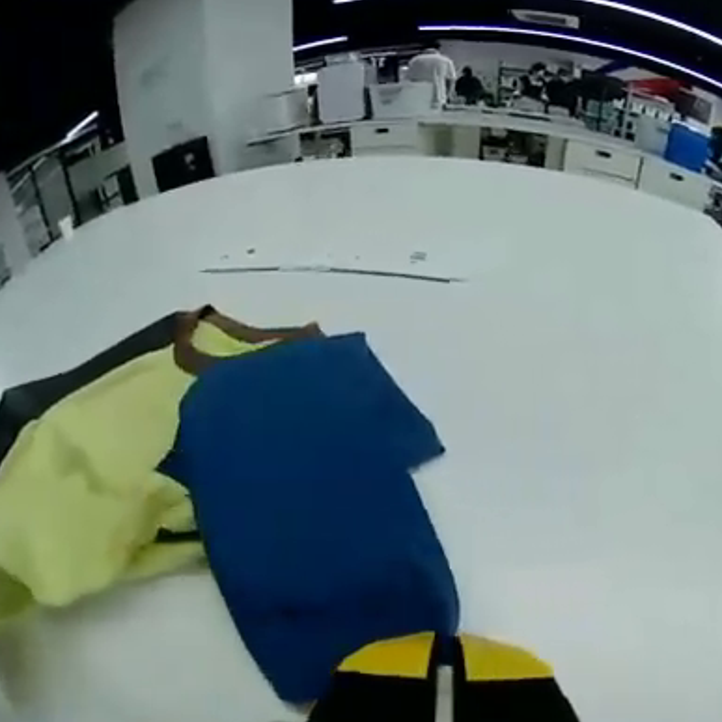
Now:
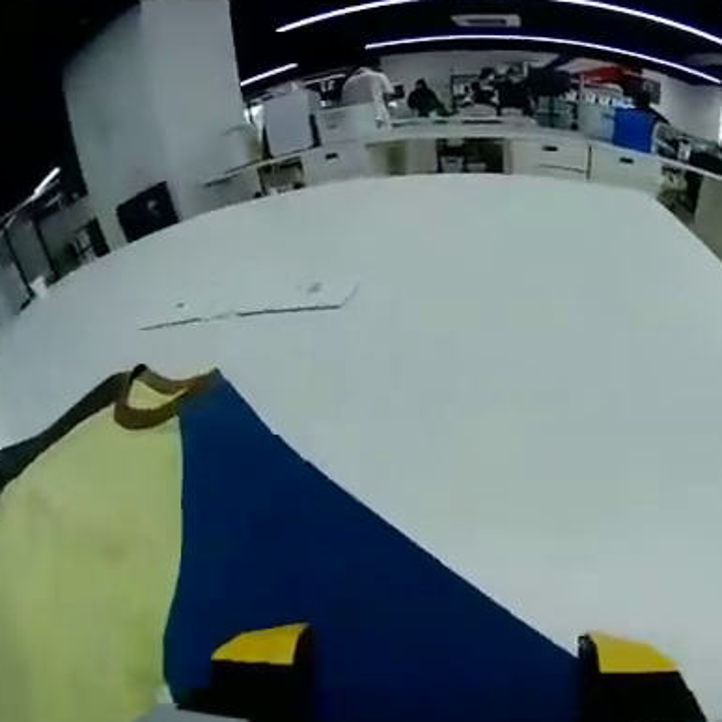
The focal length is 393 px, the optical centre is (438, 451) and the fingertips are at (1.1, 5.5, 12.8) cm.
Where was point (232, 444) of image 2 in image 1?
[321, 400]
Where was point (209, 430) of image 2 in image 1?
[297, 382]
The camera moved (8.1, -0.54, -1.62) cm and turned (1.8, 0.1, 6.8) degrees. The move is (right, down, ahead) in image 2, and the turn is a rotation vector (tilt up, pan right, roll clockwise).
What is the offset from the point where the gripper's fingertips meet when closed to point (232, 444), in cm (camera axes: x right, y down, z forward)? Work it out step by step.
Match in image 1: (321, 400)
Lens distortion: too large to triangulate
Depth by eye: about 22.3 cm
Right of the camera: about -13.0 cm
Down from the camera: about -0.4 cm
Offset = (right, down, depth) - fingertips = (-13.0, -0.4, 22.3) - (1.1, 5.5, 12.8) = (-14.1, -5.9, 9.5) cm
Would the fingertips close on that exact spot? no
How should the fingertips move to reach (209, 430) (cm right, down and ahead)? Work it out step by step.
Match in image 1: (297, 382)
Lens distortion: too large to triangulate
Depth by eye: about 23.4 cm
Right of the camera: about -15.5 cm
Down from the camera: about -1.5 cm
Offset = (right, down, depth) - fingertips = (-15.5, -1.5, 23.4) - (1.1, 5.5, 12.8) = (-16.6, -7.0, 10.6) cm
Would the fingertips close on that exact spot? no
